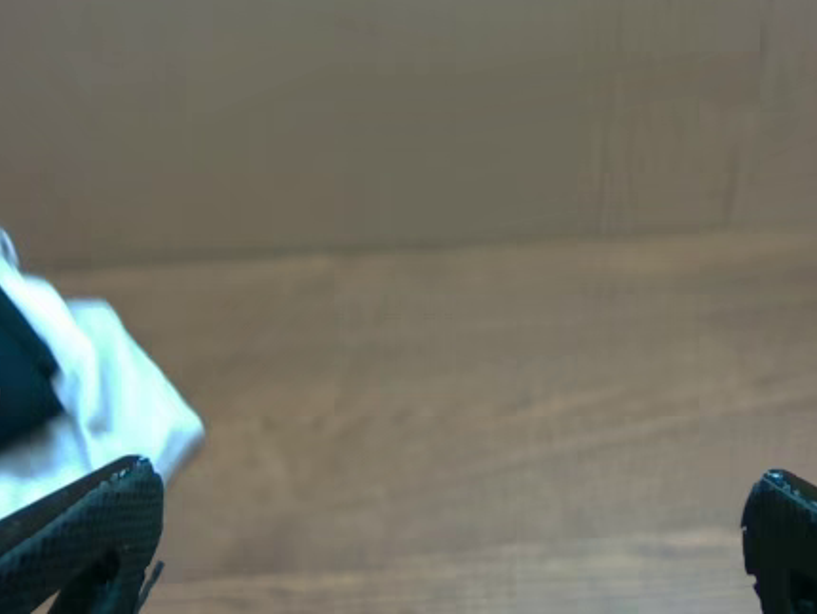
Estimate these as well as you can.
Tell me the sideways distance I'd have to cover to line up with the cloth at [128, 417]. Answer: left 0.200 meters
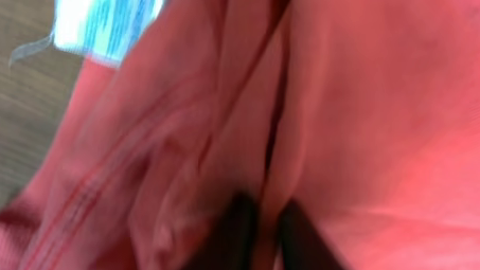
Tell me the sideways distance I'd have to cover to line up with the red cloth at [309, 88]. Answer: right 0.015 meters
